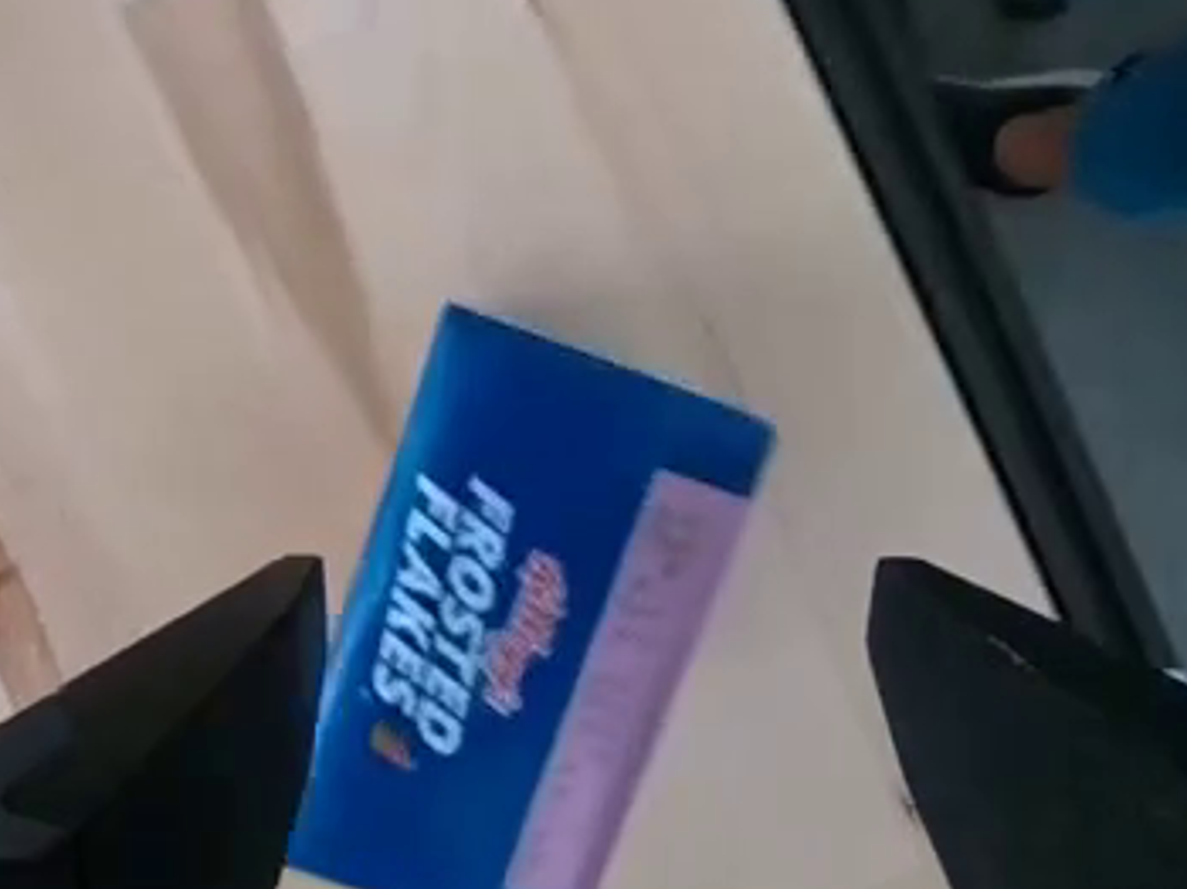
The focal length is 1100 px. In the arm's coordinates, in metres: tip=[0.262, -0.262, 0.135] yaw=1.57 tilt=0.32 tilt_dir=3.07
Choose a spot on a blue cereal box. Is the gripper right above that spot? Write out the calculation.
Blue cereal box: at (561, 514)
Going straight down, the gripper lands at: (595, 576)
Error right in the picture ≈ -0.004 m
Error up in the picture ≈ 0.008 m
Picture right, in the arm's axes = (cos(yaw), sin(yaw)) = (cos(1.57), sin(1.57)) = (0.001, 1.000)
Picture up, in the arm's axes = (-sin(yaw), cos(yaw)) = (-1.000, 0.001)
Move = error right * picture right + error up * picture up = -0.004 * (0.001, 1.000) + 0.008 * (-1.000, 0.001) = (-0.008, -0.004) m
Goal = tip + move = (0.262, -0.262) + (-0.008, -0.004) = (0.254, -0.266) m
Distance to move = sqrt((-0.008)^2 + (-0.004)^2) = 0.009 m
Lined up (within 0.02 m)? 0.009 < 0.02, so yes
